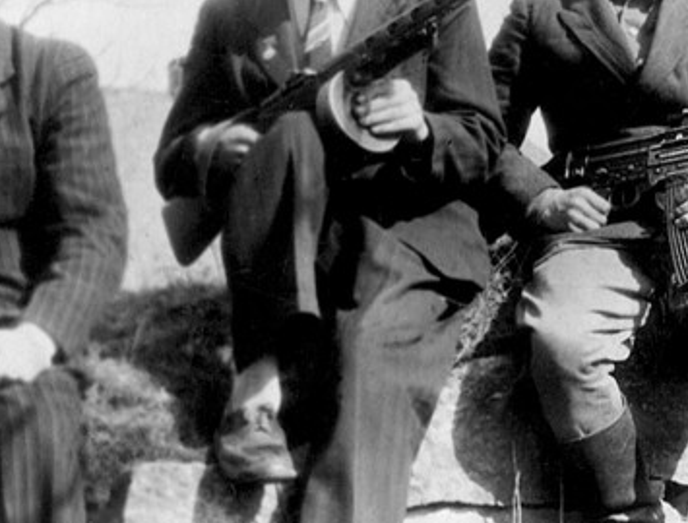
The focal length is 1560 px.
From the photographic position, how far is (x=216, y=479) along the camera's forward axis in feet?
13.3

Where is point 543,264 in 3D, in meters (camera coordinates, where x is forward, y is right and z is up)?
(4.41, 0.56, -0.01)

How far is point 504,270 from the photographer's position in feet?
15.8

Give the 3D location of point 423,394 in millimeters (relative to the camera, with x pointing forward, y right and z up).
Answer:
(4063, 207, -345)

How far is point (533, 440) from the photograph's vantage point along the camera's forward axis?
434cm

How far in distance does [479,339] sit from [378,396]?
0.65 metres

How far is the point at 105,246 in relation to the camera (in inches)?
146

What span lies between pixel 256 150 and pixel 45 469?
3.51 ft

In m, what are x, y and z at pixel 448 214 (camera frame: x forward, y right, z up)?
(4.36, 0.29, 0.13)

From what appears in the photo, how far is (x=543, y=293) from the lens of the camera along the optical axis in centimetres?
431

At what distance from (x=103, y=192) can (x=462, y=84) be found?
3.67 feet

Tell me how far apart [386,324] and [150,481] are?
2.41 ft

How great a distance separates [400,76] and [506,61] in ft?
2.02

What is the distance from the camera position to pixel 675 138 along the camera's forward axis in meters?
4.49

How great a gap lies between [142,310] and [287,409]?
0.91m

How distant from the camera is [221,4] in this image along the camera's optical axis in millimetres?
4415

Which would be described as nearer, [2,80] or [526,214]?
[2,80]

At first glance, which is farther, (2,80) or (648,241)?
(648,241)

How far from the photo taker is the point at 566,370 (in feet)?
13.6

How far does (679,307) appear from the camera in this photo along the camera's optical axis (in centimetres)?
436
